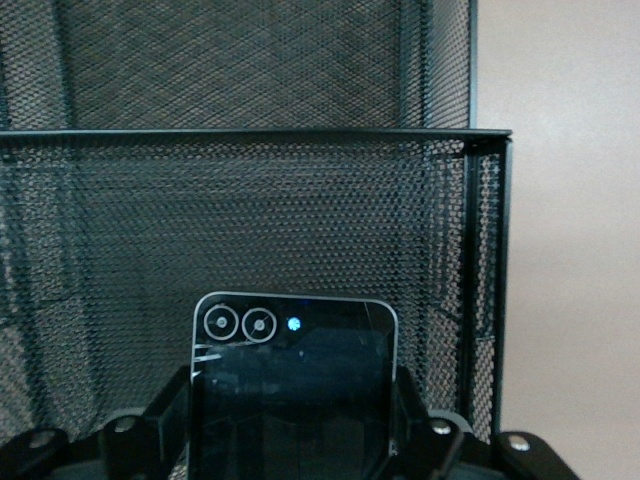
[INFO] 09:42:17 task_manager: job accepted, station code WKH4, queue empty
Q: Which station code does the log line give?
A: WKH4
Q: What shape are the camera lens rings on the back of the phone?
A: The lens rings are circular.
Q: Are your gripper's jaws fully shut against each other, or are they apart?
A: They are apart.
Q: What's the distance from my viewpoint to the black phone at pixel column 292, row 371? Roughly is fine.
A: 14 cm
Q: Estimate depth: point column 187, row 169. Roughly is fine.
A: 28 cm
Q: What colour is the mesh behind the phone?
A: The mesh is black.
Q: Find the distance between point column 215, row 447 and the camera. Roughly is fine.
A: 14 cm
